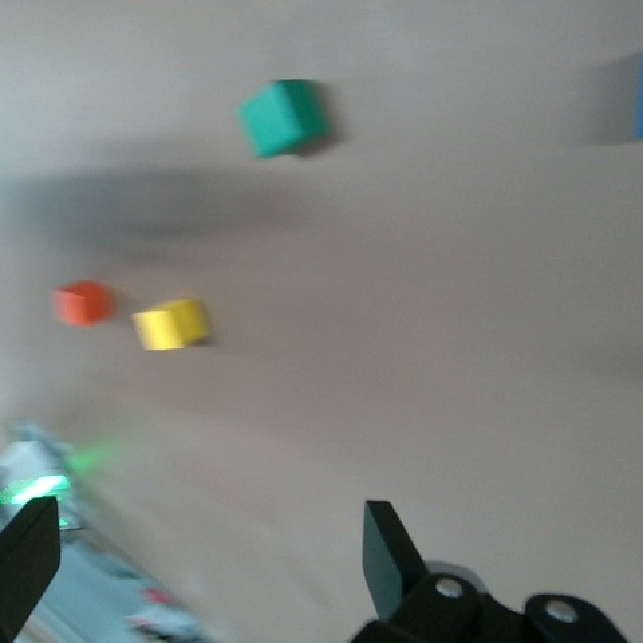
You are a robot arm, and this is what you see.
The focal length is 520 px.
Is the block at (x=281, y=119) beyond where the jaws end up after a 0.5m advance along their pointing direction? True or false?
false
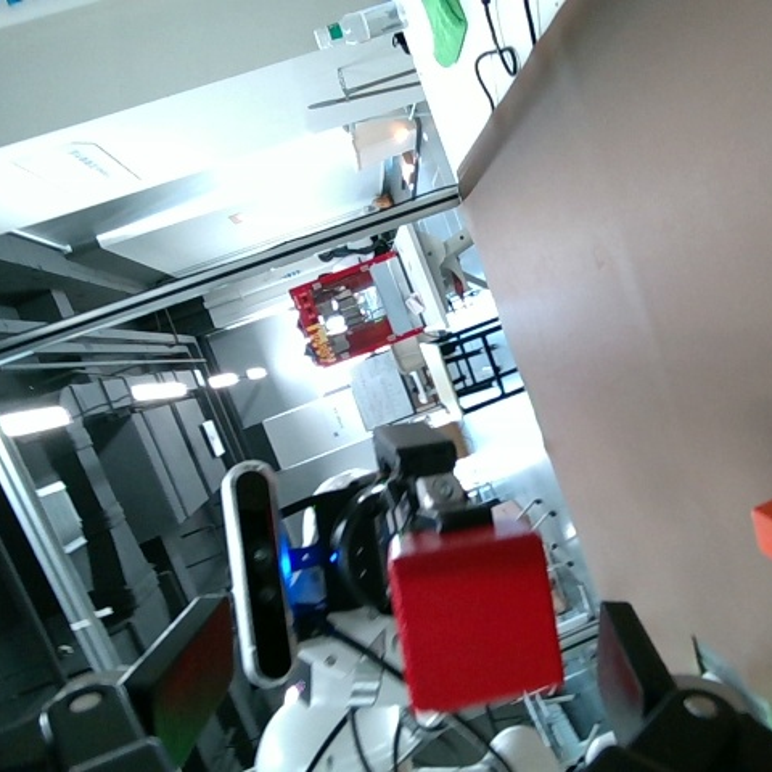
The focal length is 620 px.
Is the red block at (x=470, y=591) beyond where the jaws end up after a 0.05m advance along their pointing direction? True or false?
true
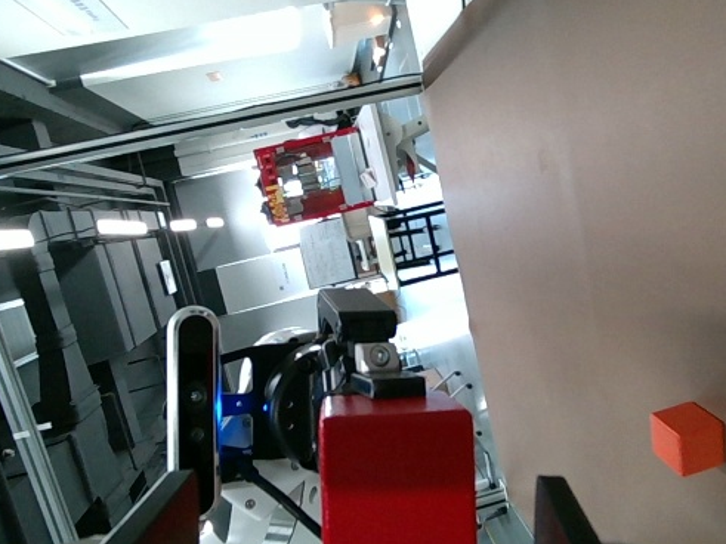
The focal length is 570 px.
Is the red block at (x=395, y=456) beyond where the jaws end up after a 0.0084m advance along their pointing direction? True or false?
true
